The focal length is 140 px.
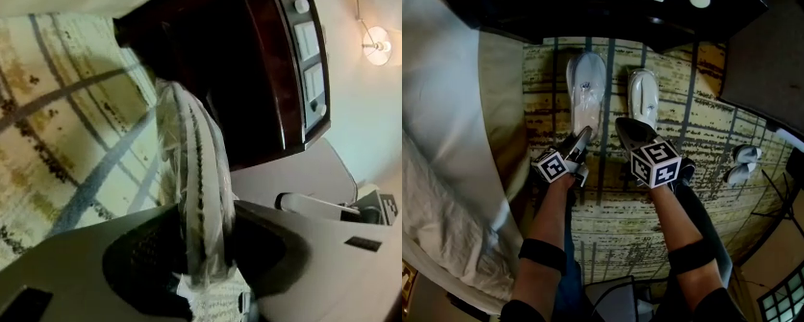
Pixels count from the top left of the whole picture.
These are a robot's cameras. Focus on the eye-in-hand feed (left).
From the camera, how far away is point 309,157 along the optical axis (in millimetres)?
746

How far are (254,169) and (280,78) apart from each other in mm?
677

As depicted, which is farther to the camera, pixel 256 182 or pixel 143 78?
pixel 256 182

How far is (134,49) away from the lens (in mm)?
307

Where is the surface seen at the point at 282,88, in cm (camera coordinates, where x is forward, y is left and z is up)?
(29.4, -20.0, 17.0)

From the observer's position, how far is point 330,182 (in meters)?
0.569

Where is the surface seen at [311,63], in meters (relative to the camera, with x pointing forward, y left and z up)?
(0.264, -0.290, 0.239)

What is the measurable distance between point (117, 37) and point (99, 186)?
0.339 metres

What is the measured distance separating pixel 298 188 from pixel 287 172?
133mm

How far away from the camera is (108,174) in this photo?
21.0 cm

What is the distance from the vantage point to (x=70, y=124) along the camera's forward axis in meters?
0.160

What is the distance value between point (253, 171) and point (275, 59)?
716 mm

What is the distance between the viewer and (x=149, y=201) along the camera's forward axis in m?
0.283

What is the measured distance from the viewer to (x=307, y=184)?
2.080ft

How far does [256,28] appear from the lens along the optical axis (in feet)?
0.698

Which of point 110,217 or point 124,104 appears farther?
point 124,104

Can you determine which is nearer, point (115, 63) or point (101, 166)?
point (101, 166)
